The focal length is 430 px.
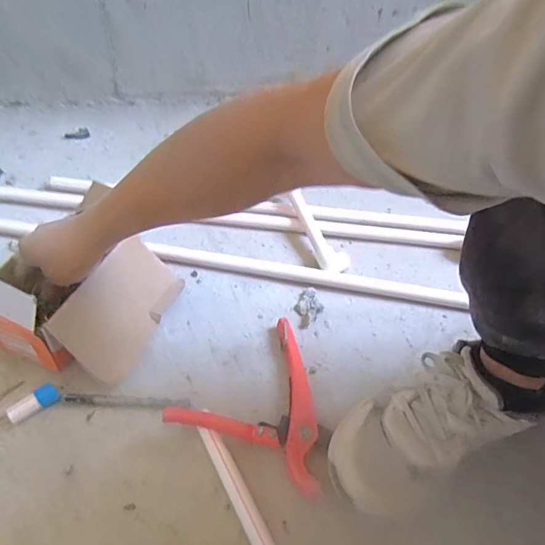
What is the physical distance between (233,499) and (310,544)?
0.09 meters

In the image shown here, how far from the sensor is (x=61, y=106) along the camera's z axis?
0.84 m

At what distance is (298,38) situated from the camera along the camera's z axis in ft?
2.70

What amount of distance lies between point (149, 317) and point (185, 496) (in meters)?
0.22

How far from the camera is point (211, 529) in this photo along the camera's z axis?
42.9 centimetres

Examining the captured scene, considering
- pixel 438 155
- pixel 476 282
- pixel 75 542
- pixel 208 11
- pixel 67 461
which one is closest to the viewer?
pixel 438 155

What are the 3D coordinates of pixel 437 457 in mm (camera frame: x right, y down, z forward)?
(161, 180, 420)

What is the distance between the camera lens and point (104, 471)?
0.46 meters

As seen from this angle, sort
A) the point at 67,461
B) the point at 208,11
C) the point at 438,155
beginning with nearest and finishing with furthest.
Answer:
the point at 438,155 → the point at 67,461 → the point at 208,11

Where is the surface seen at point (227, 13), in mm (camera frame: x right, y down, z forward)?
(-82, -467, 779)

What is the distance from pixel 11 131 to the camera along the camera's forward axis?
82.2 cm

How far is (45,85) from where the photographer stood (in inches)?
32.04

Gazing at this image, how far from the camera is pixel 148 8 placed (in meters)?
0.75

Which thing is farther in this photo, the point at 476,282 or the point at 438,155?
the point at 476,282

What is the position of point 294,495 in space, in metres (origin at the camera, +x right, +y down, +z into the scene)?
(0.023, 0.234, 0.452)

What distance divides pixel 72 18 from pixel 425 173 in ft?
2.51

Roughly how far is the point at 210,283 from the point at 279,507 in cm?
30.6

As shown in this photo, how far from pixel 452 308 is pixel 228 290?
0.32 meters

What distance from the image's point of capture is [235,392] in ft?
1.71

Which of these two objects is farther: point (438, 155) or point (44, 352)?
point (44, 352)

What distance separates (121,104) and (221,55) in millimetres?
218

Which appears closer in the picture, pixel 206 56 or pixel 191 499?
pixel 191 499

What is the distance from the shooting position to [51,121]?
0.84 meters
